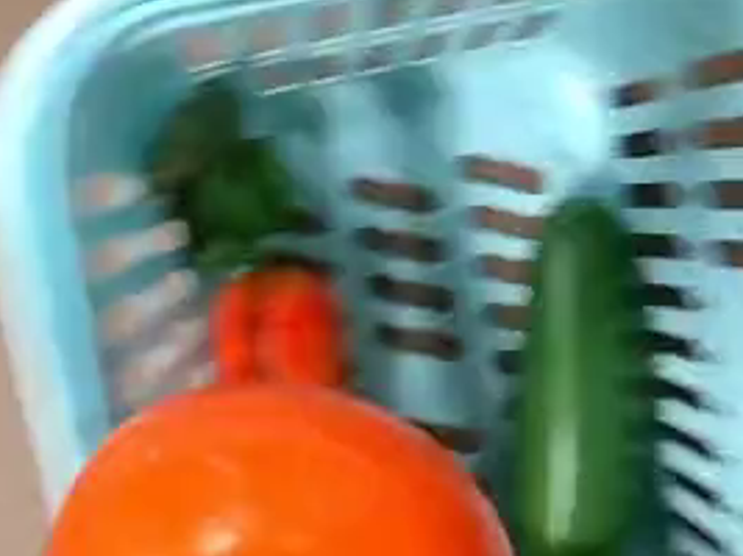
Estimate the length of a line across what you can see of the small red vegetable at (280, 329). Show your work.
Real size ≈ 4.3 cm
Edges: (212, 329), (340, 329)
Apparent size = 340 − 212 = 128 px
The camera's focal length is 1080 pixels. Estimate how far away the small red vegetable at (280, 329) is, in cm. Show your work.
Distance from the camera = focal length × real size ÷ apparent size = 1080 × 4.3 ÷ 128 = 36.3 cm
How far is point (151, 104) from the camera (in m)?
0.301
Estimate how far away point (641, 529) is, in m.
0.399
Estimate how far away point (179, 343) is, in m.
0.346
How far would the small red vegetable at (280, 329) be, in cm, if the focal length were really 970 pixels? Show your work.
Distance from the camera = focal length × real size ÷ apparent size = 970 × 4.3 ÷ 128 = 32.6 cm
